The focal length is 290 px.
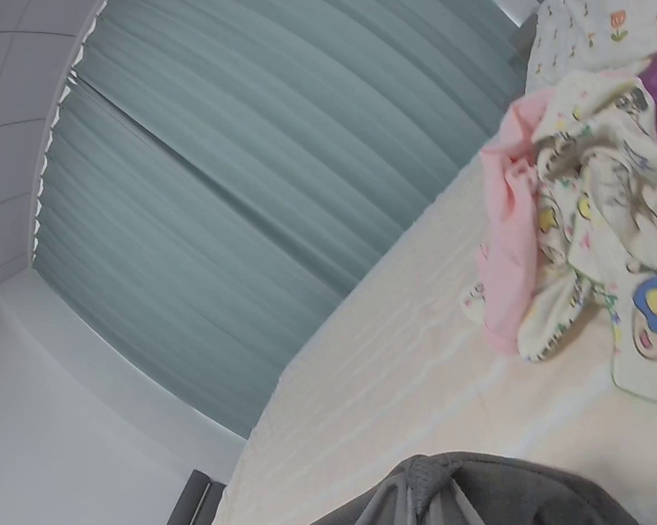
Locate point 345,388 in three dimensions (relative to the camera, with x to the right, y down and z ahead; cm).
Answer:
(2.4, 22.5, 49.5)

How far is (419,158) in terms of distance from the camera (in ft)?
4.460

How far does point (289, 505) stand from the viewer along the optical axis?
0.365m

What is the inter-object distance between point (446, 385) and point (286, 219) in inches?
56.70

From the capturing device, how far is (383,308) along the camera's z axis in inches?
24.96

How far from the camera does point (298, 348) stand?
73.29 inches

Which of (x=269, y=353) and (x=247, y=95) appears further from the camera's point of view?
(x=269, y=353)

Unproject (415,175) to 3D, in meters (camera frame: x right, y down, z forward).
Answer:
(0.405, -0.437, 1.384)

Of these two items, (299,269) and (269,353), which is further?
(269,353)

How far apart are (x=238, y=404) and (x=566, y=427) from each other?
2.415m

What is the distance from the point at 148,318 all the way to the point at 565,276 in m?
2.444

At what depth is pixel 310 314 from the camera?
1750mm

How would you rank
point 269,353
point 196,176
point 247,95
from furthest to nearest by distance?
point 269,353 > point 196,176 > point 247,95

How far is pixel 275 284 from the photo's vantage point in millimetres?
1750

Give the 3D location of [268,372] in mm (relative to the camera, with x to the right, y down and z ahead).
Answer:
(-448, 744, 1983)

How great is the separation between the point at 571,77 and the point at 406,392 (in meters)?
0.354

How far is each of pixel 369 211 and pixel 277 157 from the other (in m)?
0.546

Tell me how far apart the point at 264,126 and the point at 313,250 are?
68.6cm

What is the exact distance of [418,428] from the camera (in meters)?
0.238

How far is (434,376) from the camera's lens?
0.277 metres

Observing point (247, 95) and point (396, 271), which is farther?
point (247, 95)

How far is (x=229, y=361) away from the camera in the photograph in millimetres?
2020

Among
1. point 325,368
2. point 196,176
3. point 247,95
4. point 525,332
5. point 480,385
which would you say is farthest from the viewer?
point 196,176
